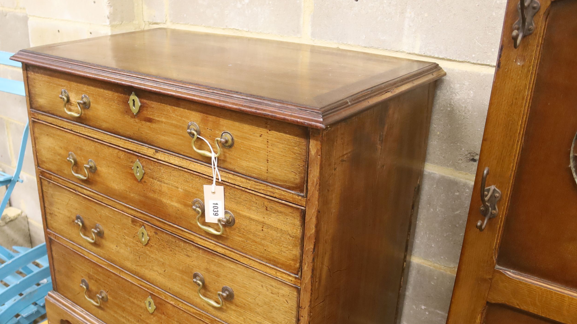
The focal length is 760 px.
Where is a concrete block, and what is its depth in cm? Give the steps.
Location: (459, 118)
Edges: (451, 168), (469, 71)
Span in the image = √((469 − 451)² + (168 − 71)²) = 99 px
True span ≈ 21.4 cm
Distance = focal length × true span / span in the image = 760 × 21.4 / 99 = 164.3 cm
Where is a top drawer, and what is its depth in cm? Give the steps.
Location: (172, 122)
Edges: (27, 81), (305, 161)
Span in the image = √((305 − 27)² + (161 − 81)²) = 289 px
True span ≈ 57.3 cm
Distance = focal length × true span / span in the image = 760 × 57.3 / 289 = 150.7 cm
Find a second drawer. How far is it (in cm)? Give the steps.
Location: (173, 195)
Edges: (34, 139), (300, 245)
Span in the image = √((300 − 34)² + (245 − 139)²) = 286 px
True span ≈ 59.7 cm
Distance = focal length × true span / span in the image = 760 × 59.7 / 286 = 158.6 cm
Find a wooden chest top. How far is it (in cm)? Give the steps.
Location: (241, 73)
Edges: (20, 52), (439, 76)
Span in the image = √((439 − 20)² + (76 − 52)²) = 420 px
True span ≈ 86.0 cm
Distance = focal length × true span / span in the image = 760 × 86.0 / 420 = 155.6 cm
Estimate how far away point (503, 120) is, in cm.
130.8
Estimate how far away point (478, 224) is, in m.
1.366
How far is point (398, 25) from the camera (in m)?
1.682
